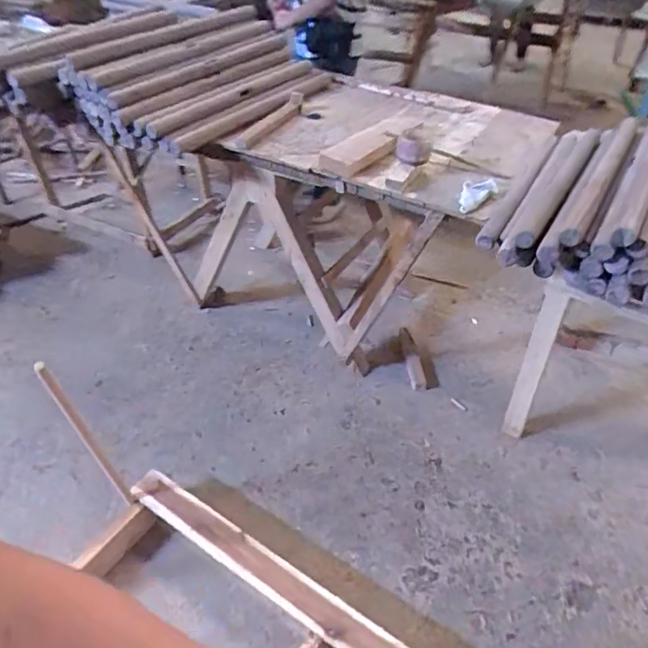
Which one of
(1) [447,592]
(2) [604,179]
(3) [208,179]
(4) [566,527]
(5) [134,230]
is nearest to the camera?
(2) [604,179]

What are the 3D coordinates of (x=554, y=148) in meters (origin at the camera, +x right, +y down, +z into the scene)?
(0.591, -0.449, 1.386)

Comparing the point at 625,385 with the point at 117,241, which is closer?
the point at 625,385

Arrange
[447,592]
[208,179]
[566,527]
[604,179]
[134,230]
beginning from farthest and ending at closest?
[208,179], [134,230], [566,527], [447,592], [604,179]

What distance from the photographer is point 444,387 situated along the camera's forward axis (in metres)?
1.76

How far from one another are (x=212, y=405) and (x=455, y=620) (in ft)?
3.00

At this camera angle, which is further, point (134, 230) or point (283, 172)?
point (134, 230)

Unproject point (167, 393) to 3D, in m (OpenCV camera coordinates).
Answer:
(-0.514, 0.230, 1.783)

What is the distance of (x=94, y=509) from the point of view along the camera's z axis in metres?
1.49

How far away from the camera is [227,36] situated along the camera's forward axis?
65.23 inches

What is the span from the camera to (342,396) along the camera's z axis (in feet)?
5.41

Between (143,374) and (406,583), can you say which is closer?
(406,583)

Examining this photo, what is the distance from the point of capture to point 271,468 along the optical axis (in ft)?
4.91

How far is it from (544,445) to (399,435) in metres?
0.41

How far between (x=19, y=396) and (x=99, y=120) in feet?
2.96

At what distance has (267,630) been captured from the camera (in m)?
1.20

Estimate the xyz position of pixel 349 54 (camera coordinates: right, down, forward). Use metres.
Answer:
(0.100, -1.040, 2.087)

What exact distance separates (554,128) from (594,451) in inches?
35.66

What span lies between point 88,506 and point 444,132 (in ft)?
4.74

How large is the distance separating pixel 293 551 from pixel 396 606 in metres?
0.28

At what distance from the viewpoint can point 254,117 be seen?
1541 millimetres

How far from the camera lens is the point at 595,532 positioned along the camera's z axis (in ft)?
4.53

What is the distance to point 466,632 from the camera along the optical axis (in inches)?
47.14
